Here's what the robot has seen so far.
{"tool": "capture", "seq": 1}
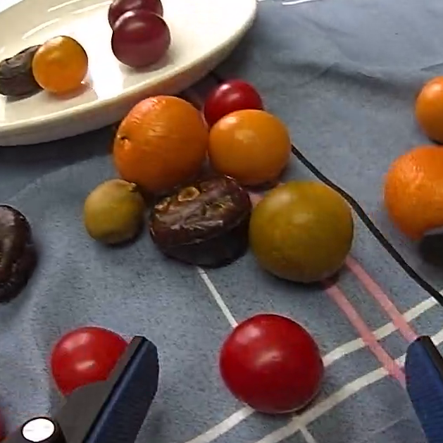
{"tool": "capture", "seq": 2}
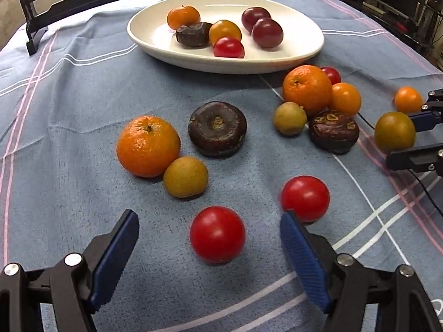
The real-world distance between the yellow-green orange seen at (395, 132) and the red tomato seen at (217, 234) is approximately 15 centimetres.
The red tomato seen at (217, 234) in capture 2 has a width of 3 centimetres.
